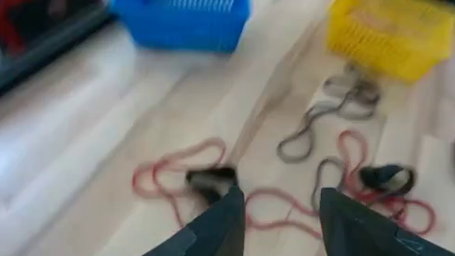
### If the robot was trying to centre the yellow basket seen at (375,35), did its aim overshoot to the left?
yes

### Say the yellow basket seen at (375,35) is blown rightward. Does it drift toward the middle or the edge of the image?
the edge

